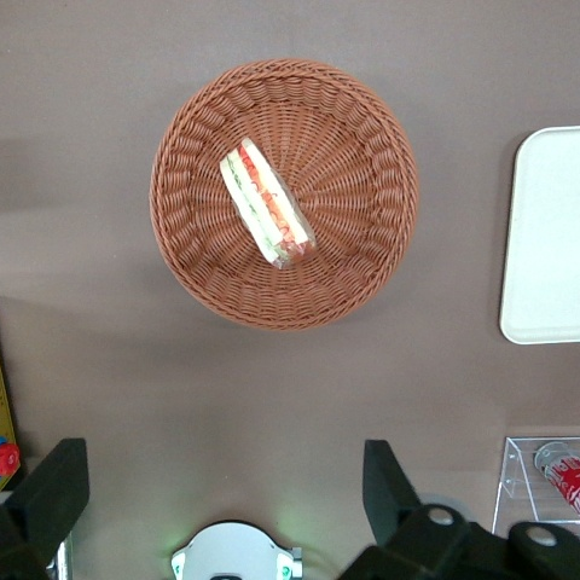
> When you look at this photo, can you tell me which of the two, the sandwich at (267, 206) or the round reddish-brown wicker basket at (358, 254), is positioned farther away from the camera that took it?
The round reddish-brown wicker basket.
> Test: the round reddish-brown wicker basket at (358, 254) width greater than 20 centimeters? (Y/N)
Y.
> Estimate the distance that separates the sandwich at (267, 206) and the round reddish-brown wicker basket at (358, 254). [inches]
5.9 inches.
